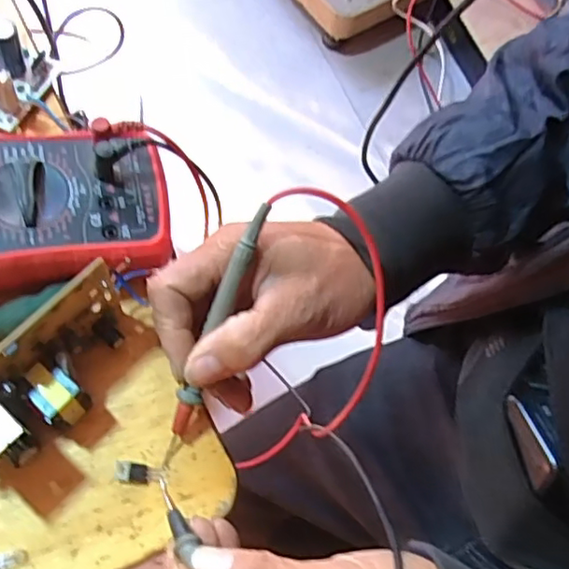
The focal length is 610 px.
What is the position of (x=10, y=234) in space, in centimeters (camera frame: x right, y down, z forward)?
(-14.5, -2.7, 31.3)

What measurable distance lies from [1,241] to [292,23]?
1009 mm

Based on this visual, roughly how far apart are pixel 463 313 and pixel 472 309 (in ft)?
0.05

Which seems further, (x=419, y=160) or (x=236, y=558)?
(x=419, y=160)

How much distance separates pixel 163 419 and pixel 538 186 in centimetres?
23.8

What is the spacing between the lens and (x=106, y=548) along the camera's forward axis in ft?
0.97

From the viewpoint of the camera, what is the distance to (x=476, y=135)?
344mm

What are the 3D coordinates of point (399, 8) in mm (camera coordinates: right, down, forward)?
(191, -468, 1121)

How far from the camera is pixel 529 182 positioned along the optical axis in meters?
0.35

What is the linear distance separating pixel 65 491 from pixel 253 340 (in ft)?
0.43

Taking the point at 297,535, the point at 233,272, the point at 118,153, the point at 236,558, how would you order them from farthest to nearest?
the point at 297,535, the point at 118,153, the point at 233,272, the point at 236,558

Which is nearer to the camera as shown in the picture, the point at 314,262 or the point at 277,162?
the point at 314,262

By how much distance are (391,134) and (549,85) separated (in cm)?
79.4

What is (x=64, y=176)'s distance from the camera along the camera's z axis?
13.27 inches

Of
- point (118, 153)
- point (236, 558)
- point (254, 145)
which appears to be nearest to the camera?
point (236, 558)

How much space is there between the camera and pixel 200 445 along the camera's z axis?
323 mm

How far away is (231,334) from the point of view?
0.29 m

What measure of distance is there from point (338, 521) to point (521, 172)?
360 millimetres

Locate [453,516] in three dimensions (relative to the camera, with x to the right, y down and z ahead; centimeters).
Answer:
(13.7, 19.1, 50.6)

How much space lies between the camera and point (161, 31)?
46.26 inches

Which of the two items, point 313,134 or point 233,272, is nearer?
point 233,272

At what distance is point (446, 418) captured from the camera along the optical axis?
54.2 cm

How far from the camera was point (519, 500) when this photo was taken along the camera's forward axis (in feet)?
1.26
